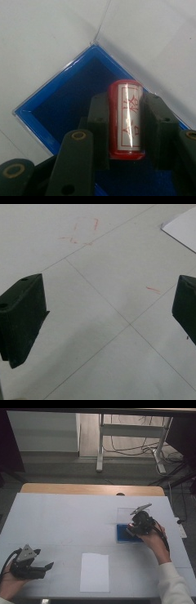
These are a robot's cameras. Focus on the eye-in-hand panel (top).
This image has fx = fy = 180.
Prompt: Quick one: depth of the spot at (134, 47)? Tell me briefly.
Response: 16.6 centimetres or so.

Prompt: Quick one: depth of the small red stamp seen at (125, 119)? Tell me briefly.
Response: 8.9 centimetres or so.

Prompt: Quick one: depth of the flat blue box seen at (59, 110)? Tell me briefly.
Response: 13.4 centimetres or so.

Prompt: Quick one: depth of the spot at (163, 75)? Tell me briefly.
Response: 15.9 centimetres or so.

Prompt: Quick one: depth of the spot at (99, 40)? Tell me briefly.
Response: 16.7 centimetres or so.

